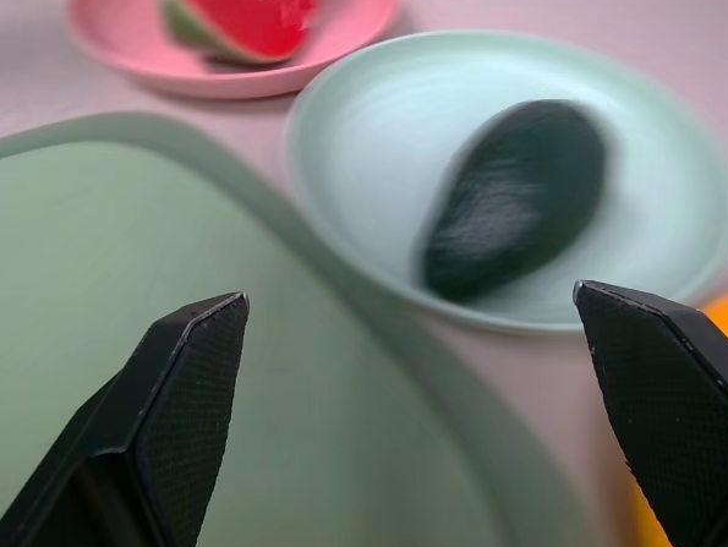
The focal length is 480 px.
1. What's the 3D distance the surface at x=601, y=174 to the surface at x=602, y=382? In centimetres, please. No need to be exact. Number only.
11
2. What's the 3D distance the surface at x=392, y=55 to the surface at x=671, y=428? In centimetres, please. No need to be exact. Number only.
23
3. What's the 3D distance the surface at x=701, y=198 to the surface at x=135, y=540? In centimetres, please. No need to be exact. Number only.
24
4. I'd like to know how much farther the surface at x=667, y=169 is than the surface at x=601, y=174 from where the camera is. In centimetres, please. No need to be exact. Number only.
5
